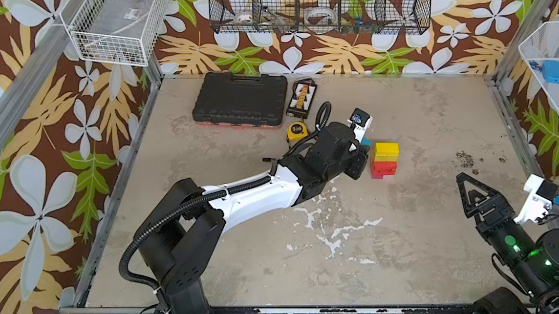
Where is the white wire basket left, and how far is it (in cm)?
(116, 15), 86.9 cm
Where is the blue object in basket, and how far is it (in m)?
(554, 71), 0.878 m
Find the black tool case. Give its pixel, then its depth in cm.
(229, 100), 110.5 cm
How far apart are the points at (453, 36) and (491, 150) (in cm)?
37.3
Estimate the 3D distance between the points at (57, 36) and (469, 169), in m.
1.052
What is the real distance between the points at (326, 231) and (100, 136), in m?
0.638
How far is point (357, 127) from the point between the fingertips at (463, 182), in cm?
22.6
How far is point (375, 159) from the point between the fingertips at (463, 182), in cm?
29.6
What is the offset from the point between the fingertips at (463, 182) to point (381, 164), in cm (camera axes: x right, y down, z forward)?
-9.7, 0.5, 28.1
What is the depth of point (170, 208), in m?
0.483
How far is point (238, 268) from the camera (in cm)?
84.0
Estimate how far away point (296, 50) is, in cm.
118.8
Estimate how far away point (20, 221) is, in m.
0.671
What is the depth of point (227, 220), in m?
0.487
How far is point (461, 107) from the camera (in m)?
1.163
